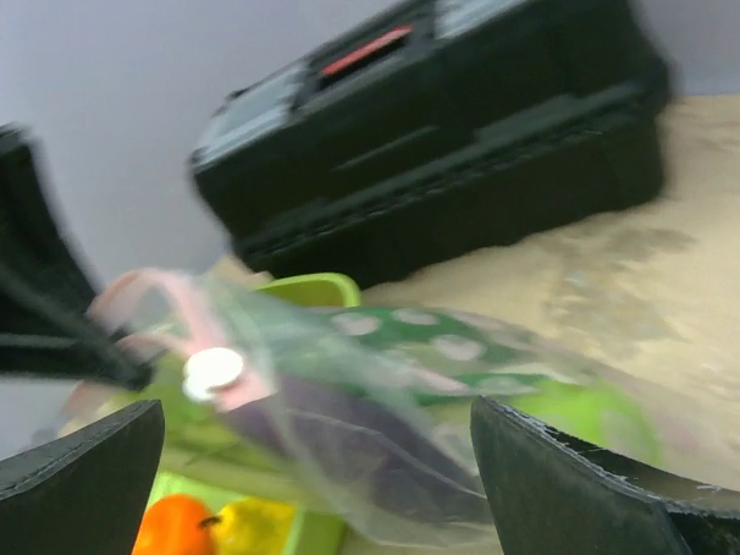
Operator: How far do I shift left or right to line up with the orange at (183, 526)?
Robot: My estimate is 10.6 centimeters to the left.
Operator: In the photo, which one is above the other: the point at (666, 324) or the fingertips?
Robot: The point at (666, 324) appears above the fingertips in the photo.
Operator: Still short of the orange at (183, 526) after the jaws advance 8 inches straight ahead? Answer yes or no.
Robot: No
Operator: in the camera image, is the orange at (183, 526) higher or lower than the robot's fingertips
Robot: In the camera image, the orange at (183, 526) appears lower than the robot's fingertips.
